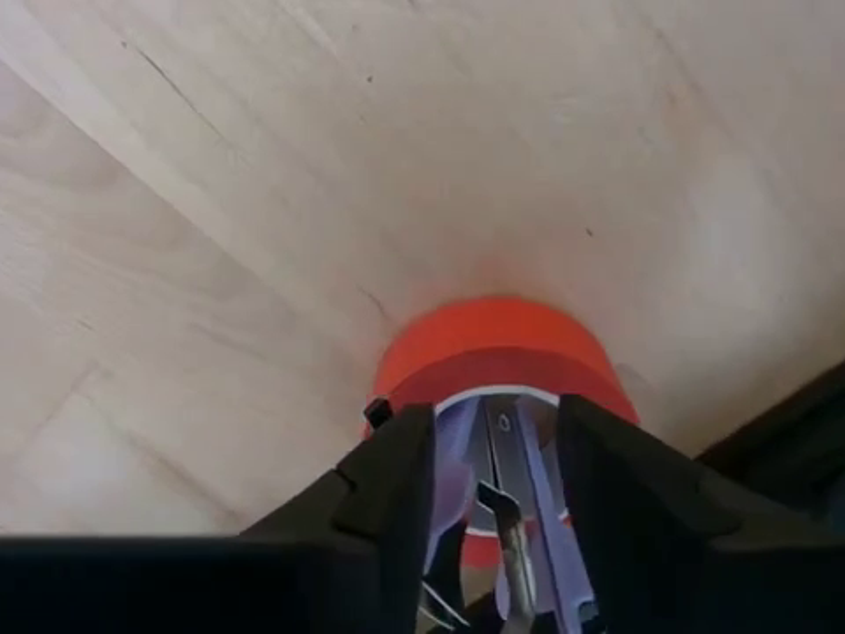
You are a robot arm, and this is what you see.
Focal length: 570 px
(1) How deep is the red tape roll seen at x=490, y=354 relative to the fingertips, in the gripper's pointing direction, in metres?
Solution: 0.008
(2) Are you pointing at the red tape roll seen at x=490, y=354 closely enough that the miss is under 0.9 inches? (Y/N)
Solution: Y
